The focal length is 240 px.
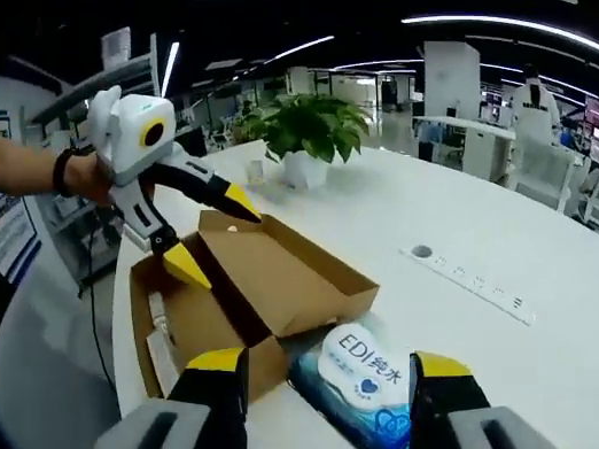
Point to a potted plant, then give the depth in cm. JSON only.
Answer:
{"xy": [295, 132], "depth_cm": 63.2}

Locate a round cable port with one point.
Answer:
(420, 252)

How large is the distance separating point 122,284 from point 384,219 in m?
0.66

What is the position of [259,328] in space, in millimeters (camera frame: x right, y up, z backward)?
(-49, -121, -263)

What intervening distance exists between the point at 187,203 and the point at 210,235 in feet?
1.57

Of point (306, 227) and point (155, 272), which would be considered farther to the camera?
point (306, 227)

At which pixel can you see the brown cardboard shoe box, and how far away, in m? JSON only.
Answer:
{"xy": [187, 328], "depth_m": 0.334}

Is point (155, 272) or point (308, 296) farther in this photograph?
point (155, 272)

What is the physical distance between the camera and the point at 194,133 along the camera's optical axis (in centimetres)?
248.4

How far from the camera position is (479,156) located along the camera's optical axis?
7.558ft

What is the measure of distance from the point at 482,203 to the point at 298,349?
0.66m

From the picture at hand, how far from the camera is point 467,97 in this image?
3.71 metres

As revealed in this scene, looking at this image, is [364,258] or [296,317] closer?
[296,317]

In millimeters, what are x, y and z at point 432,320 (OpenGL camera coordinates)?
(186, -136, -287)

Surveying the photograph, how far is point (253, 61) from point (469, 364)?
695.9cm

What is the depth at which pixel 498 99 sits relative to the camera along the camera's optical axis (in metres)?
3.77

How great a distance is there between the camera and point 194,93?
5426 mm

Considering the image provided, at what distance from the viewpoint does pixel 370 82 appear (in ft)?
17.86

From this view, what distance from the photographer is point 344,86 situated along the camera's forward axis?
5707 mm

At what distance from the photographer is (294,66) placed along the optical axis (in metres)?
5.65

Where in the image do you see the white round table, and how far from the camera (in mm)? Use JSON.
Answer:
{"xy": [524, 219], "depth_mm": 463}
